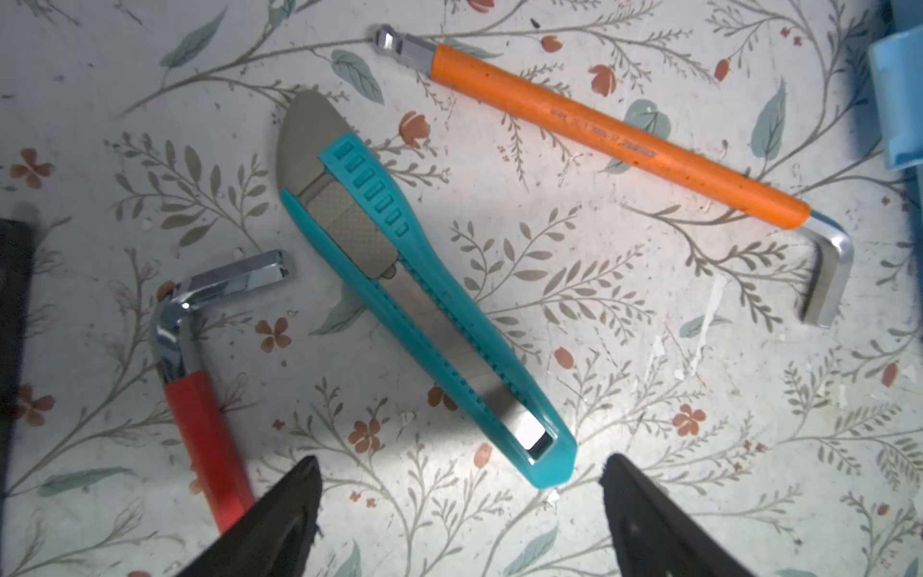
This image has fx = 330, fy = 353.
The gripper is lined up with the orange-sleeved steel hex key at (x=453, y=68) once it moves 0 centimeters to the left and 10 centimeters up.
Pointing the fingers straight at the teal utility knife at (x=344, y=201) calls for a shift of 4 centimeters to the left and 6 centimeters up.
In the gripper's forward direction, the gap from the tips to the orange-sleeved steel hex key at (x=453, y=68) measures 7 centimeters.
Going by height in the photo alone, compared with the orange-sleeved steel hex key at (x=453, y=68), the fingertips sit lower.
